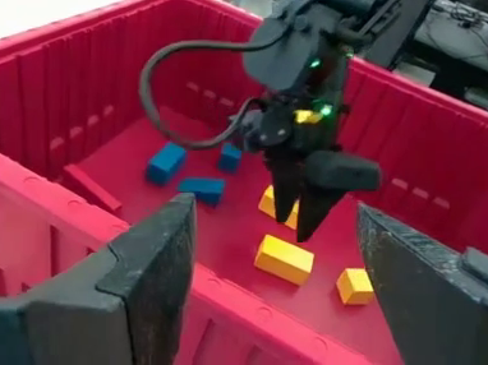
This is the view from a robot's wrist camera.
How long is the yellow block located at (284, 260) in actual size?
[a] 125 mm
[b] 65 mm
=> [b]
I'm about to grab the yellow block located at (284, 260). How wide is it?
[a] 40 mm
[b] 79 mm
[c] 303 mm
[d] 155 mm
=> [a]
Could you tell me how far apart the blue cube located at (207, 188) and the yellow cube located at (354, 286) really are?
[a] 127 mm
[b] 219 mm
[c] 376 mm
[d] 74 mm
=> [b]
